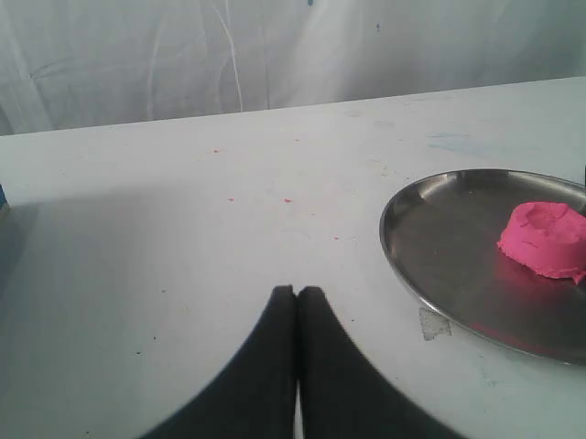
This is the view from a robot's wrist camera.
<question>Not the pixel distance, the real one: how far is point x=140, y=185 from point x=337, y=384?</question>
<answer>Roughly 48.3 cm</answer>
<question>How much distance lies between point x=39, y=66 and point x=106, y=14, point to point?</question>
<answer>Roughly 13.5 cm</answer>
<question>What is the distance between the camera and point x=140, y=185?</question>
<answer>Roughly 51.8 cm</answer>
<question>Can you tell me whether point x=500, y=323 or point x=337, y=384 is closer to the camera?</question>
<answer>Point x=337, y=384</answer>
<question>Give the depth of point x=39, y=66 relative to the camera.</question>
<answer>Roughly 70.0 cm</answer>
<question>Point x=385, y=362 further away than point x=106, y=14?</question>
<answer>No</answer>
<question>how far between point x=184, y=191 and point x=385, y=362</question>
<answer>Roughly 29.8 cm</answer>
